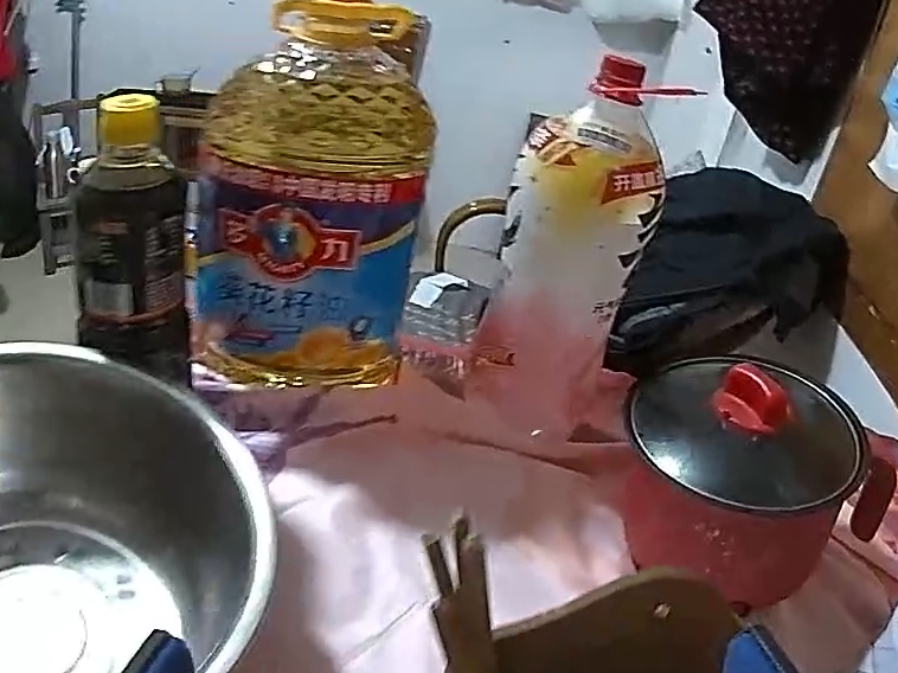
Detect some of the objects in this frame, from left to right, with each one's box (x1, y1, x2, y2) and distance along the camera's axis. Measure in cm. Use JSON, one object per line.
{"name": "soy sauce bottle", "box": [72, 92, 190, 386], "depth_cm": 36.8}
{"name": "pink plastic bottle", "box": [473, 55, 665, 441], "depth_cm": 44.5}
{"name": "red cooking pot", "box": [622, 357, 896, 610], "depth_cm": 42.3}

